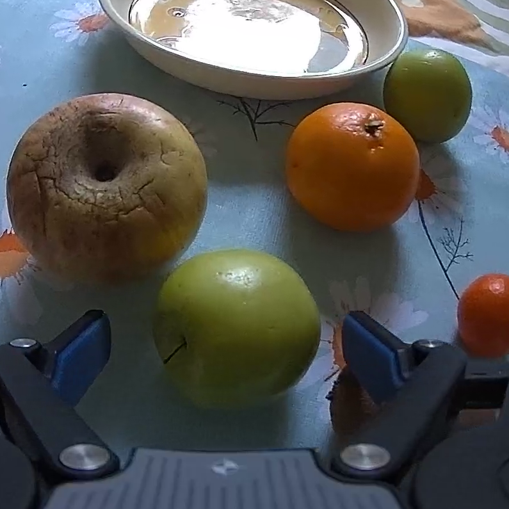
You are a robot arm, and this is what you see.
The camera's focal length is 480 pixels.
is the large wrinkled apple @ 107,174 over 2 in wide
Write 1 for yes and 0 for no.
1
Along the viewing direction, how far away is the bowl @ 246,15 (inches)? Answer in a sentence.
The scene depth at the bowl @ 246,15 is 12.2 in.
